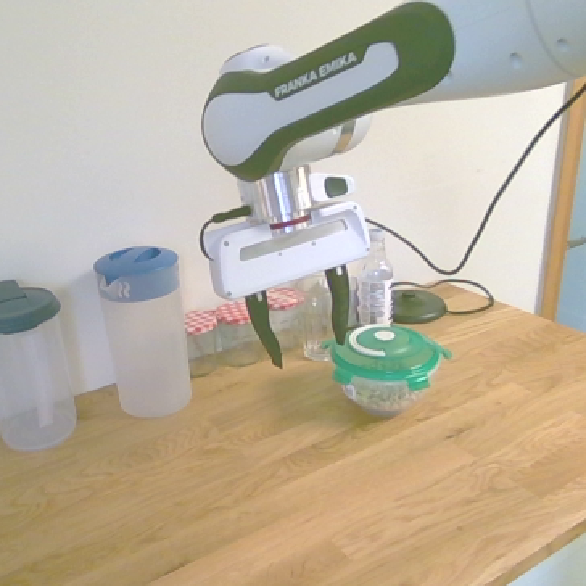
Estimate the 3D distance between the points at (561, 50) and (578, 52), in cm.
1.1
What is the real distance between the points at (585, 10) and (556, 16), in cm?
1.7
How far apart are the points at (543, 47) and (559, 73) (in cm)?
2.7
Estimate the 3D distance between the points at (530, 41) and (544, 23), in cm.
1.4
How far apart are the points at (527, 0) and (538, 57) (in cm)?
3.8
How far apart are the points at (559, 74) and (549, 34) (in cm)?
3.7
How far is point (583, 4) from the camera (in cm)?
39.5
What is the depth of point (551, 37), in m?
0.418
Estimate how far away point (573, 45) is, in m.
0.416
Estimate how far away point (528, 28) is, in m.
0.423
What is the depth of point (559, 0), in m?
0.402
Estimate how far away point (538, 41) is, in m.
0.424
